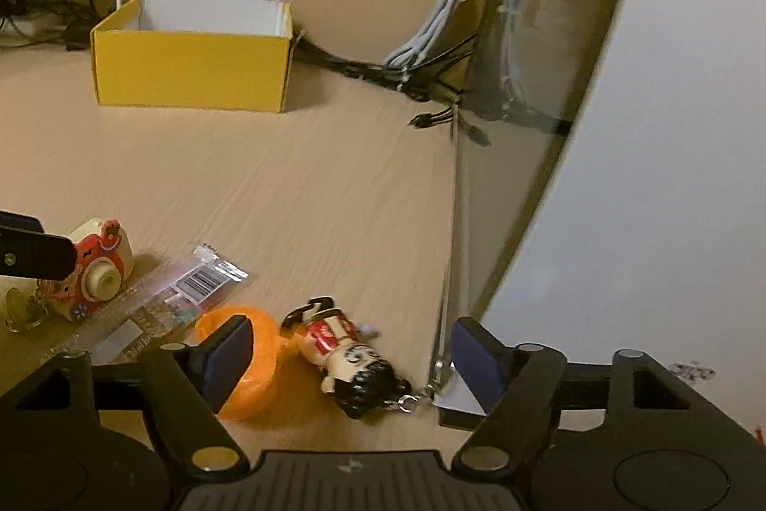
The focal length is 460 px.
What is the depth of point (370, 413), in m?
0.178
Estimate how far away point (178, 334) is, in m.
0.193
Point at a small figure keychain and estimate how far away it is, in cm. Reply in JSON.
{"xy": [363, 381], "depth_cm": 17.1}
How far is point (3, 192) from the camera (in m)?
0.232
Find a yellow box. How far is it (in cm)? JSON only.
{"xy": [141, 52], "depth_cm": 32.4}
